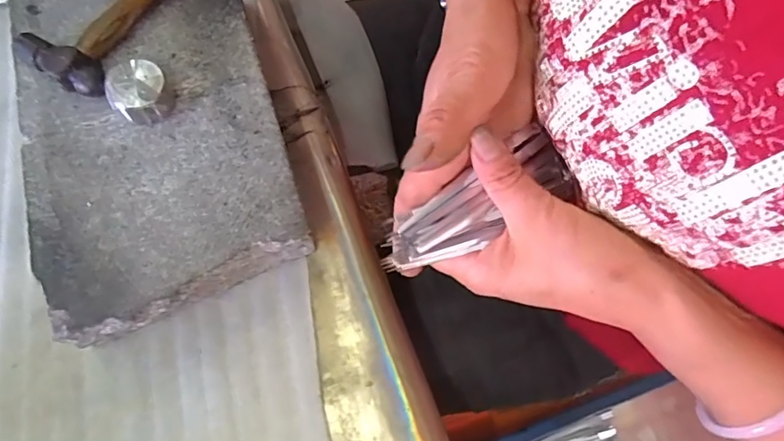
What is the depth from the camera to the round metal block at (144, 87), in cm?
29.1
